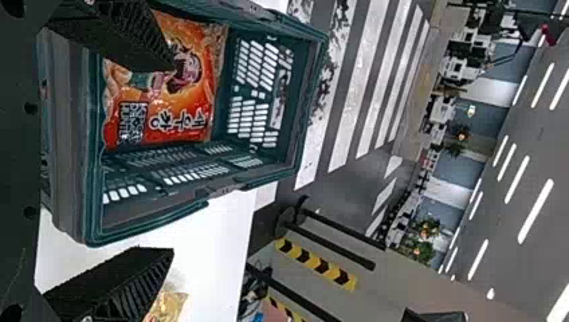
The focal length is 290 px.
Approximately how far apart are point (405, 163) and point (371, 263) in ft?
24.908

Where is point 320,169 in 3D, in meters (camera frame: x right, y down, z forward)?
(0.374, 0.107, 3.085)

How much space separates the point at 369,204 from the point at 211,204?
20.060ft

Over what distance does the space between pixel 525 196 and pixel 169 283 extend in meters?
7.473

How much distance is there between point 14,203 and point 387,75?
4395mm

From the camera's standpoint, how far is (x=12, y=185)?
0.098m

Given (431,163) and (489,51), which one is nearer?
(489,51)

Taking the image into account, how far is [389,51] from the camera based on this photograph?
378.4 cm

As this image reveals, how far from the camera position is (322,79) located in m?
2.449

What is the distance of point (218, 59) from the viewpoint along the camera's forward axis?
40.4 cm

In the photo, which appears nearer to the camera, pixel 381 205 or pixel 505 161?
pixel 381 205

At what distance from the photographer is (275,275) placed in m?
2.762

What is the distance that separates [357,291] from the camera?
236.1 cm

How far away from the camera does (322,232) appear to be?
124.38 inches

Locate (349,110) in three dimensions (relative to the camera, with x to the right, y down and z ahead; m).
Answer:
(0.724, -0.547, 3.248)

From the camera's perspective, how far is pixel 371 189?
5.805 m

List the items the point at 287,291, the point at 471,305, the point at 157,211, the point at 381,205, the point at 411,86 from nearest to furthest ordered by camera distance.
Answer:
the point at 157,211
the point at 287,291
the point at 471,305
the point at 411,86
the point at 381,205

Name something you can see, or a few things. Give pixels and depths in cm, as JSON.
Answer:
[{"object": "orange bag", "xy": [195, 101], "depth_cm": 38.1}]
